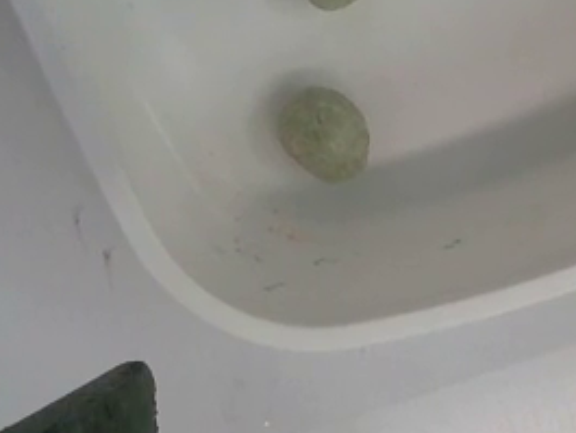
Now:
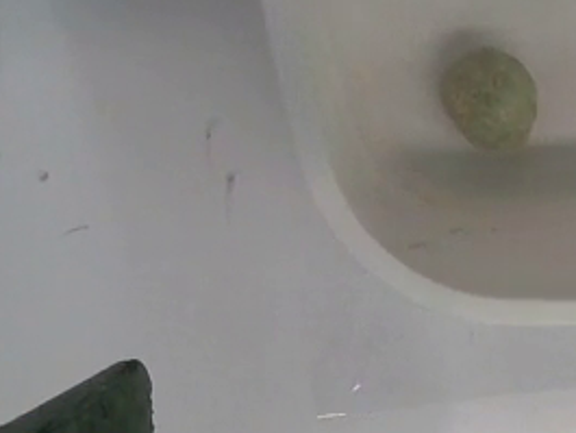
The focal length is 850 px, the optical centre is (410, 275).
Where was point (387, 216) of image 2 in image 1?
[245, 264]
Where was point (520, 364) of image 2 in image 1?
[415, 368]
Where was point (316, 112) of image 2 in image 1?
[130, 195]
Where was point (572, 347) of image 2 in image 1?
[461, 342]
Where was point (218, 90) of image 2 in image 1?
[75, 178]
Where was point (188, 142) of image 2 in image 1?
[59, 232]
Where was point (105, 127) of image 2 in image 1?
out of view
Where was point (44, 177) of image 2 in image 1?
out of view
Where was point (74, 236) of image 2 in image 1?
out of view
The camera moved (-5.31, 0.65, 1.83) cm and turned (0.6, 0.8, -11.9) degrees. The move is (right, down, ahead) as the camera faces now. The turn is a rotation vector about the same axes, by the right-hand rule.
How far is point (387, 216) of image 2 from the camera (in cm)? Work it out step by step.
Match in image 1: (245, 264)
Lens distortion: small
Without the rotation = (245, 264) rotated by (-0.6, -0.8, 11.9) degrees = (238, 238)
Disparity in x = 238 - 387 = -149 px
Pixels from centre = 238 - 410 = -172 px
Depth = (focal length * move right - pixels from centre * move ahead) / disparity = (850 * (-5.31) - (-172) * 1.83) / (-149) = (-4513.5 - (-314.76)) / (-149) = -4198.74 / (-149) = 28.2 cm
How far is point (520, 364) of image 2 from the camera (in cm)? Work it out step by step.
Match in image 1: (415, 368)
Lens distortion: small
Without the rotation = (415, 368) rotated by (-0.6, -0.8, 11.9) degrees = (383, 375)
Disparity in x = 383 - 520 = -137 px
Pixels from centre = 383 - 410 = -27 px
Depth = (focal length * move right - pixels from centre * move ahead) / disparity = (850 * (-5.31) - (-27) * 1.83) / (-137) = (-4513.5 - (-49.41)) / (-137) = -4464.09 / (-137) = 32.6 cm
